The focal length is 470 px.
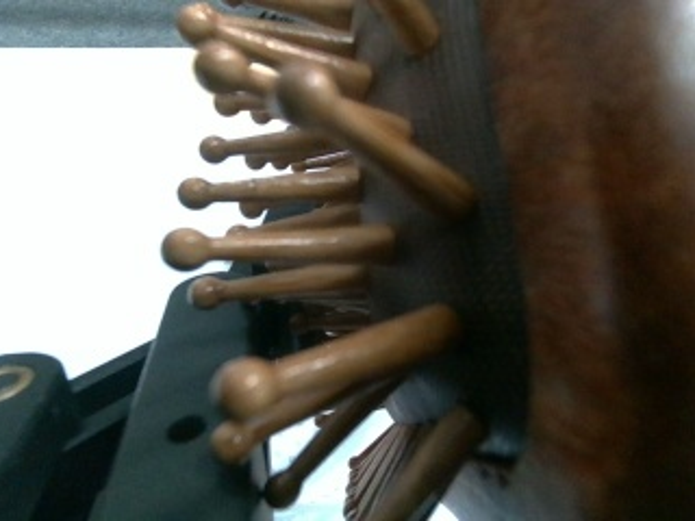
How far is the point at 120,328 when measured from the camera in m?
0.233

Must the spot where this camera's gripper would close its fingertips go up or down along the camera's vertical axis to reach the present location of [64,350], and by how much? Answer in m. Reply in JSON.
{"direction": "down", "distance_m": 0.045}

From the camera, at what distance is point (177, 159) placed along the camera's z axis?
297 millimetres

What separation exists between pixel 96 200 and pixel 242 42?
222mm

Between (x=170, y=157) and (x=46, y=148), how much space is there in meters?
0.063

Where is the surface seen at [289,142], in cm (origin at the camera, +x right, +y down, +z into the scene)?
(-1.1, -2.3, 9.1)

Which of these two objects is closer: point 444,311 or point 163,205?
point 444,311

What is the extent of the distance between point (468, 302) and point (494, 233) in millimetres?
10

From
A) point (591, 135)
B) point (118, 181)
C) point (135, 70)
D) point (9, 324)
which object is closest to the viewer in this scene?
point (591, 135)

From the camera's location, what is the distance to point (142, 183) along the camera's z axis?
0.914 feet

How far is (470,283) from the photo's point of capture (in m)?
0.061

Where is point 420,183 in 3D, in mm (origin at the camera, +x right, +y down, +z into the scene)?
(9, -10, 60)

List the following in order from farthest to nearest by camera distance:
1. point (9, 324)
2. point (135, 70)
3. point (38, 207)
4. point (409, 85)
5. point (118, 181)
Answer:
point (135, 70) > point (118, 181) > point (38, 207) > point (9, 324) > point (409, 85)

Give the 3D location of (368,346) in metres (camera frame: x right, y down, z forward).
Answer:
(0.003, 0.011, 0.062)

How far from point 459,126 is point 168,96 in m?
0.308

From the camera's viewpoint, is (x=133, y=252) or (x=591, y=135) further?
(x=133, y=252)

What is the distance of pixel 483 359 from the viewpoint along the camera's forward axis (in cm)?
6.1

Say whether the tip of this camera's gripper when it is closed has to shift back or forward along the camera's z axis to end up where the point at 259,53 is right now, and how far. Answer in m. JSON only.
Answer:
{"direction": "back", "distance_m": 0.033}

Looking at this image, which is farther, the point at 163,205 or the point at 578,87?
the point at 163,205

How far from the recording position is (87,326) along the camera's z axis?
22.8 cm

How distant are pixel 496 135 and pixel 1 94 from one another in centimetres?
31.6

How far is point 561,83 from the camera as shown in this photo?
0.047 meters

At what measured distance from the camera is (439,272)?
0.065 metres

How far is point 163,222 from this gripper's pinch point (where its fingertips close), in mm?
201

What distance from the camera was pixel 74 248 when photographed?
0.243m

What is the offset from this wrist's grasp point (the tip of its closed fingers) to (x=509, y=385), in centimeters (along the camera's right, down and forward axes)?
(0.9, 2.0, -4.9)

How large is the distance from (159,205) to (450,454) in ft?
0.826
